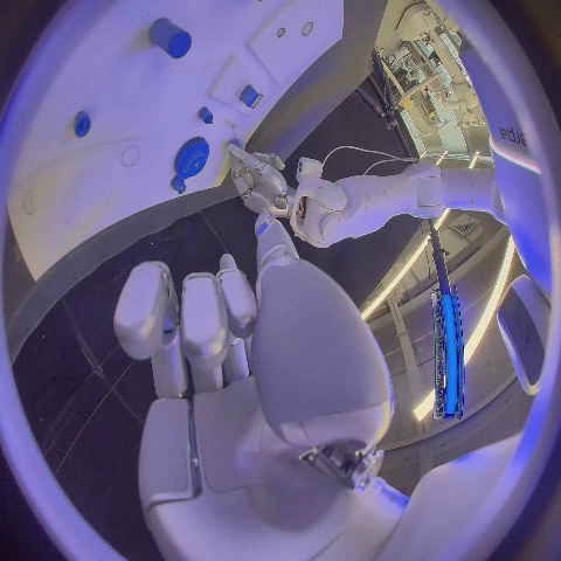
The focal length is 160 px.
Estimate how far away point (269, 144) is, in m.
0.403
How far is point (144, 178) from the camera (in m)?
0.151
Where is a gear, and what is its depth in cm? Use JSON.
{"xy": [189, 156], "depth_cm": 18.3}
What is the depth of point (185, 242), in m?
0.802
